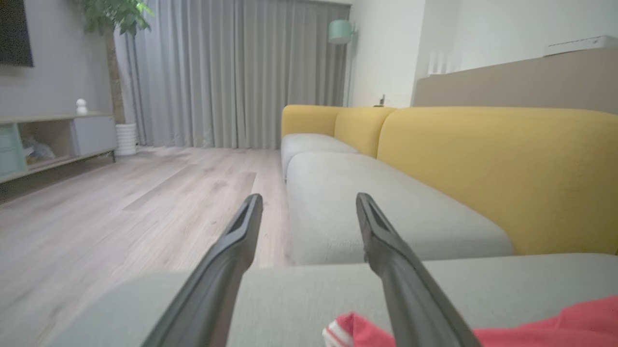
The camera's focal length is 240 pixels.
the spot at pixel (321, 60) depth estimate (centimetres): 336.0
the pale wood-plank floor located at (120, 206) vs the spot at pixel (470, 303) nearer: spot at pixel (470, 303)
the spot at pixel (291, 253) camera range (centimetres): 105.1
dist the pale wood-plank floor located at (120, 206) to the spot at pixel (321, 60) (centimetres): 303.7
